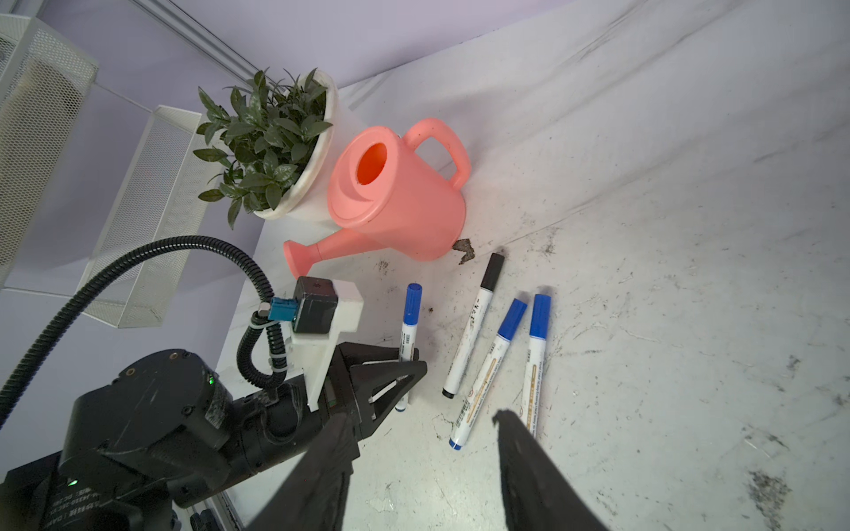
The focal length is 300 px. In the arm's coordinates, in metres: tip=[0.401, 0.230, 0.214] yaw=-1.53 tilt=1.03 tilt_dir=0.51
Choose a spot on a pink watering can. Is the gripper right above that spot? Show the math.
Pink watering can: at (394, 205)
Spot straight below the gripper: (562, 406)
Offset right in the image ~ -0.084 m
Offset up in the image ~ 0.151 m
Image right, in the arm's axes = (cos(yaw), sin(yaw)) = (cos(-1.53), sin(-1.53)) = (0.041, -0.999)
Image up, in the arm's axes = (-sin(yaw), cos(yaw)) = (0.999, 0.041)
Move = offset right * image right + offset up * image up = -0.084 * (0.041, -0.999) + 0.151 * (0.999, 0.041) = (0.147, 0.090) m
Goal = tip + move = (0.401, 0.230) + (0.147, 0.090) = (0.548, 0.320) m
Distance to move = sqrt(0.147**2 + 0.090**2) = 0.172 m
Lined up (within 0.02 m)? 0.172 >= 0.02, so no
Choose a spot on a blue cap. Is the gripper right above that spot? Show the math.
Blue cap: at (518, 306)
Spot straight below the gripper: (562, 406)
Offset right in the image ~ -0.020 m
Offset up in the image ~ 0.076 m
Image right, in the arm's axes = (cos(yaw), sin(yaw)) = (cos(-1.53), sin(-1.53)) = (0.041, -0.999)
Image up, in the arm's axes = (-sin(yaw), cos(yaw)) = (0.999, 0.041)
Move = offset right * image right + offset up * image up = -0.020 * (0.041, -0.999) + 0.076 * (0.999, 0.041) = (0.075, 0.023) m
Goal = tip + move = (0.401, 0.230) + (0.075, 0.023) = (0.476, 0.253) m
Distance to move = sqrt(0.075**2 + 0.023**2) = 0.078 m
Lined up (within 0.02 m)? 0.078 >= 0.02, so no
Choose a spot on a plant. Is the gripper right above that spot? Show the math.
Plant: at (272, 131)
Spot straight below the gripper: (562, 406)
Offset right in the image ~ -0.166 m
Offset up in the image ~ 0.217 m
Image right, in the arm's axes = (cos(yaw), sin(yaw)) = (cos(-1.53), sin(-1.53)) = (0.041, -0.999)
Image up, in the arm's axes = (-sin(yaw), cos(yaw)) = (0.999, 0.041)
Move = offset right * image right + offset up * image up = -0.166 * (0.041, -0.999) + 0.217 * (0.999, 0.041) = (0.210, 0.175) m
Goal = tip + move = (0.401, 0.230) + (0.210, 0.175) = (0.611, 0.405) m
Distance to move = sqrt(0.210**2 + 0.175**2) = 0.273 m
Lined up (within 0.02 m)? 0.273 >= 0.02, so no
